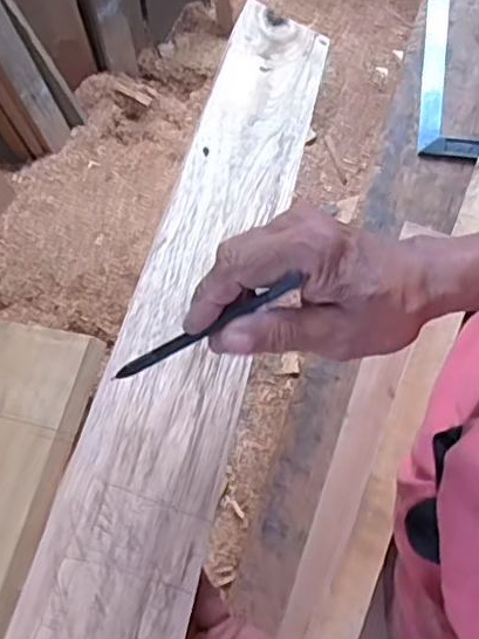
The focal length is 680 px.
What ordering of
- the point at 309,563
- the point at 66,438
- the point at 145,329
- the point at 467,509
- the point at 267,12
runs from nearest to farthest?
the point at 467,509
the point at 145,329
the point at 267,12
the point at 309,563
the point at 66,438

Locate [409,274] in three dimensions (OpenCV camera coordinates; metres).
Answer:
(0.094, -0.025, 0.372)

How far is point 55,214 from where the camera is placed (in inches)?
39.43

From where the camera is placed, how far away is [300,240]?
344 millimetres

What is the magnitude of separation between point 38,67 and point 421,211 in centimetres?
60.3

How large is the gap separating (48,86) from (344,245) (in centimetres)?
82.2

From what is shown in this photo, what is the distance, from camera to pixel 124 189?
41.81 inches

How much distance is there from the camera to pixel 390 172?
2.709 ft

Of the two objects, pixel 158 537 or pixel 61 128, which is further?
pixel 61 128

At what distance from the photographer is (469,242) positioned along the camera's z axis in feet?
1.32

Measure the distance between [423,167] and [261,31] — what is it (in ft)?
1.02

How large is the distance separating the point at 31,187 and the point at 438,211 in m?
0.60

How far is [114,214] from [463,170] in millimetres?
510

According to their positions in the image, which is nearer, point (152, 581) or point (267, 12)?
point (152, 581)

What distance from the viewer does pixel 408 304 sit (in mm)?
359

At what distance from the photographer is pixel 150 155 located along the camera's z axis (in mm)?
1103

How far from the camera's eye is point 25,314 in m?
0.98

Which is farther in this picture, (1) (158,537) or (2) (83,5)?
(2) (83,5)

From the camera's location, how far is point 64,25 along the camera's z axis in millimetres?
1035

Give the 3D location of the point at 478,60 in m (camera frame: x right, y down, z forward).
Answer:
(0.308, -0.334, 0.831)

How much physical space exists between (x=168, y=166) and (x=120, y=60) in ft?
0.80

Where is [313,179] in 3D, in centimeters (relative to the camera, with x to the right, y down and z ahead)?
(11.6, -22.0, 104.7)

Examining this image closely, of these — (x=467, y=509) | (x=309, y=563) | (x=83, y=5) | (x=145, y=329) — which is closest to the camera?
(x=467, y=509)
